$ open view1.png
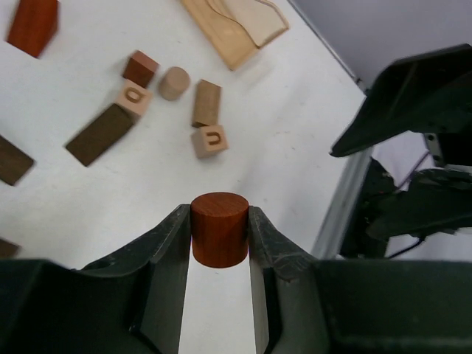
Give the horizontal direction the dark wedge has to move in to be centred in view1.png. Right
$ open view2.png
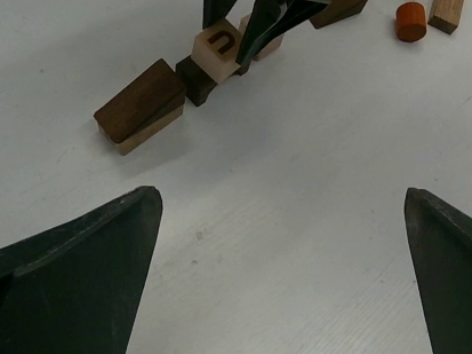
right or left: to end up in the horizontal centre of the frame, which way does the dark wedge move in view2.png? Left
